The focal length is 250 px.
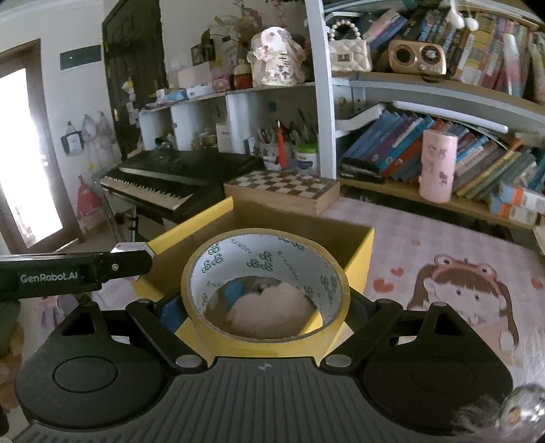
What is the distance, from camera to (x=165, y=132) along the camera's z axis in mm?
1398

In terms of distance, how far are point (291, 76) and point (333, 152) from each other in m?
0.25

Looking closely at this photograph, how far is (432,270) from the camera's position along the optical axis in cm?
36.9

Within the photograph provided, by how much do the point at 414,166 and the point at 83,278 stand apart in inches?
27.54

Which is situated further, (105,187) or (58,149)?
(58,149)

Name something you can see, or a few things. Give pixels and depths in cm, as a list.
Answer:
- open yellow cardboard box (360, 262): 27.0 cm
- pink cartoon-print cloth (425, 245): 43.0 cm
- checkered board box (282, 190): 61.3 cm

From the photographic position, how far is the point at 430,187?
50.1 centimetres

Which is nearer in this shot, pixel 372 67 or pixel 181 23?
pixel 372 67

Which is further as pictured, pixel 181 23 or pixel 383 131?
pixel 181 23

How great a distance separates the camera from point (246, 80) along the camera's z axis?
0.76 m

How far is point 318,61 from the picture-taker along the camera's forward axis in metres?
0.53

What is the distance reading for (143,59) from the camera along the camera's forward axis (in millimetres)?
1442

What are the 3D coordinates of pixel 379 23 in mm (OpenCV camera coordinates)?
(289, -500, 428)

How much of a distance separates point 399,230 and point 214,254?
475 millimetres

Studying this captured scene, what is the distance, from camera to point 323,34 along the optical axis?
0.48 metres

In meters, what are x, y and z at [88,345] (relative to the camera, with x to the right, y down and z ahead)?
(-0.048, 0.033, 0.053)

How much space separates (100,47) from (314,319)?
2936 millimetres

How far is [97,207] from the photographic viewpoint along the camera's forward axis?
2.25 m
